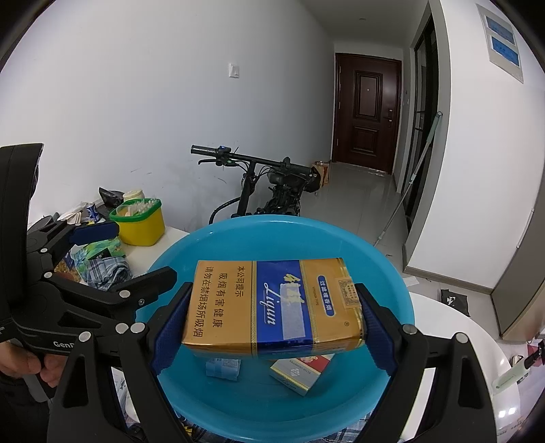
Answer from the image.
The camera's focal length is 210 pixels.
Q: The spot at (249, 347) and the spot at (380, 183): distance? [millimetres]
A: About 3515 mm
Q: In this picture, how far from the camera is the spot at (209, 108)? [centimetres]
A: About 94.9 cm
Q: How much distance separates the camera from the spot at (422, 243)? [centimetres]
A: About 118.8 cm
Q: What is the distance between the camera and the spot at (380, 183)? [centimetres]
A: About 301.8 cm
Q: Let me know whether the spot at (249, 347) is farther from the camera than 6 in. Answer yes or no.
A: No
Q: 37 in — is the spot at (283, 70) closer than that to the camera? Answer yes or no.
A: No
